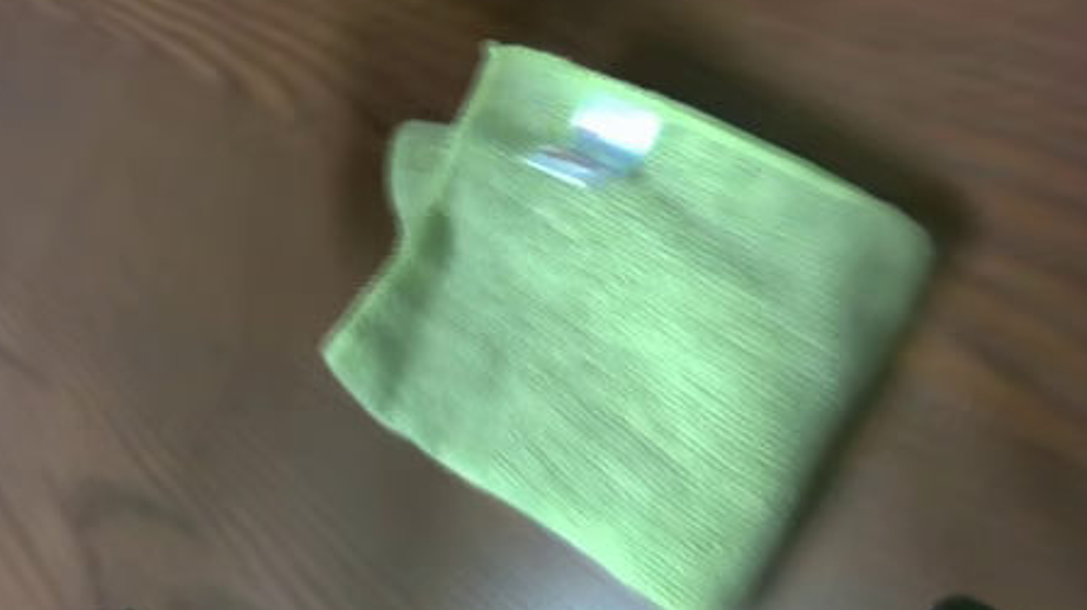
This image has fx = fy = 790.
<question>How wide should I open the fingers to get around the lime-green cloth seen at (616, 336)?
[1] 0.060 m
[2] 0.096 m
[3] 0.037 m
[4] 0.154 m</question>
<answer>4</answer>
